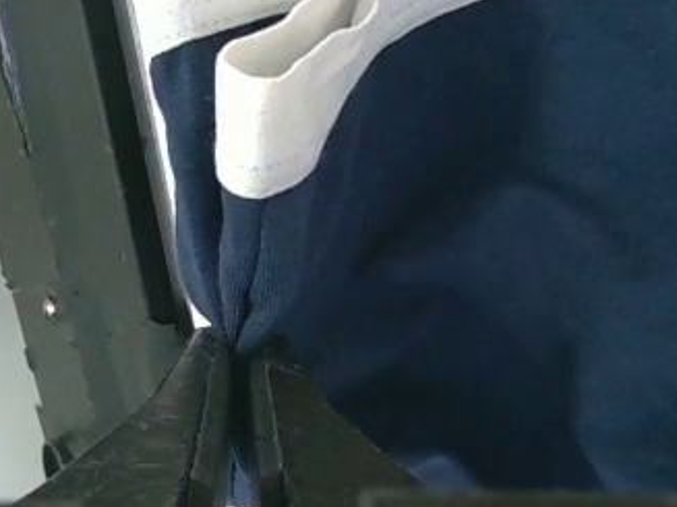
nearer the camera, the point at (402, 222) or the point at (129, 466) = the point at (129, 466)
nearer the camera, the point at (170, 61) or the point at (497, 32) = the point at (170, 61)
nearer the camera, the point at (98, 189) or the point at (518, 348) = the point at (518, 348)
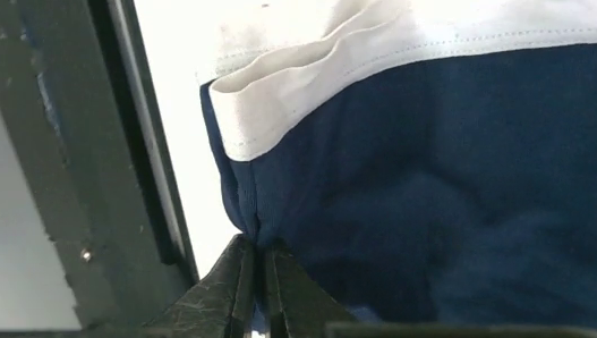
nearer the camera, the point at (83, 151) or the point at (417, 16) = the point at (417, 16)
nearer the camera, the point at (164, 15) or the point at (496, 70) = the point at (496, 70)
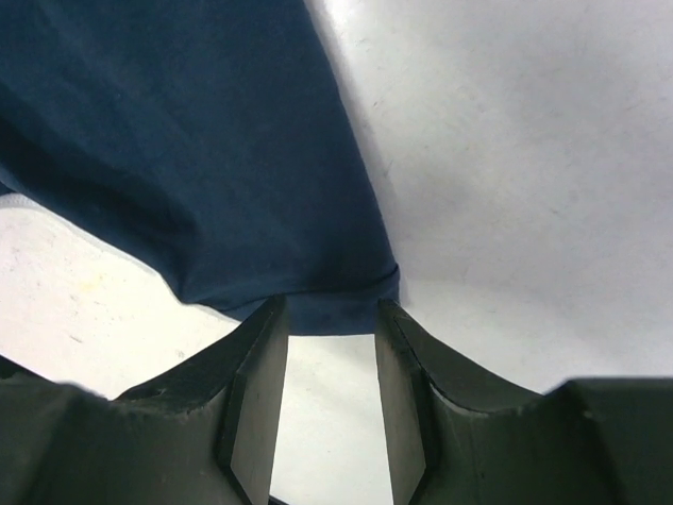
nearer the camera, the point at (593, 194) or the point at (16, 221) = the point at (593, 194)
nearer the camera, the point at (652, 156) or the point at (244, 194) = the point at (652, 156)
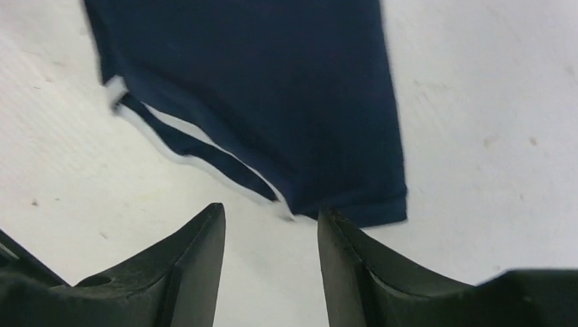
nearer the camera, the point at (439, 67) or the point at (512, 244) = the point at (439, 67)
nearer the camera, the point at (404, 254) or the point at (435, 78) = the point at (435, 78)
